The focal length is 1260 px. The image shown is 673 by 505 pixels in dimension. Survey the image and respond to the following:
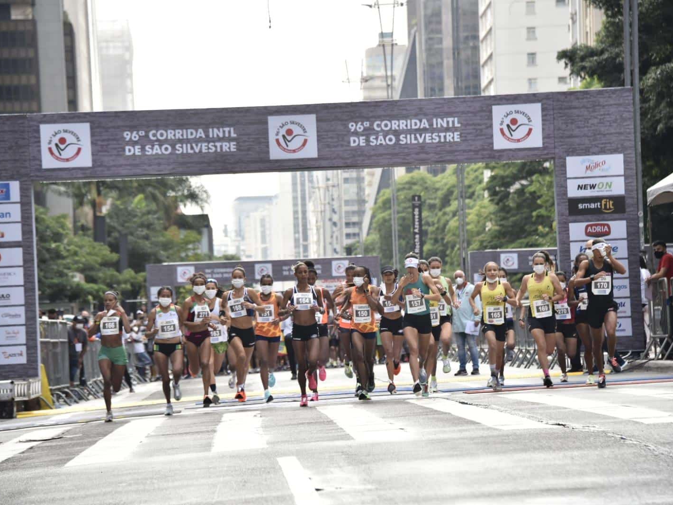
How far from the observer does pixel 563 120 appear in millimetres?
24635

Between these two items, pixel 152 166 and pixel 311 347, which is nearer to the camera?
pixel 311 347

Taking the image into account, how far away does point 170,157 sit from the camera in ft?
79.5

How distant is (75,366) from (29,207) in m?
6.19

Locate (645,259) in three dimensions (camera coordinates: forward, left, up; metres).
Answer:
(26.59, -6.52, -0.14)

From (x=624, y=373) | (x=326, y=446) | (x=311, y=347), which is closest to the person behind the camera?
(x=326, y=446)

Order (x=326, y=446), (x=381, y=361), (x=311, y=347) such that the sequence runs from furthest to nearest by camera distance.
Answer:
1. (x=381, y=361)
2. (x=311, y=347)
3. (x=326, y=446)

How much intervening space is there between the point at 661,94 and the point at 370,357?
71.9 ft

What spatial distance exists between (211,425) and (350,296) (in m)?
4.11

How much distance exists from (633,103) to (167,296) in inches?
519

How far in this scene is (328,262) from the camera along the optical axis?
57.9m

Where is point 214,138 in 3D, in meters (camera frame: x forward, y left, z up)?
(24.34, 2.35, 2.21)

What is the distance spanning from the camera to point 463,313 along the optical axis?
27006mm

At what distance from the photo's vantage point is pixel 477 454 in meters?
9.82

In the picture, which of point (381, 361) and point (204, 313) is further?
point (381, 361)

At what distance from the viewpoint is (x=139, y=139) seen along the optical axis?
2415 centimetres

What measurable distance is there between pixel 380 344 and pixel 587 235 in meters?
14.6

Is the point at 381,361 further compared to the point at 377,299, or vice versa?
the point at 381,361

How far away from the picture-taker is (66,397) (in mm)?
28892

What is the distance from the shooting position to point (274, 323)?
19607 mm

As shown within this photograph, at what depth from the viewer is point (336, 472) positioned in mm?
9250

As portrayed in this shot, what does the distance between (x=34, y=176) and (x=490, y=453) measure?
52.8 feet

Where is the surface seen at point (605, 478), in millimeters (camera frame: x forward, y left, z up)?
(8262, -1761, -1480)
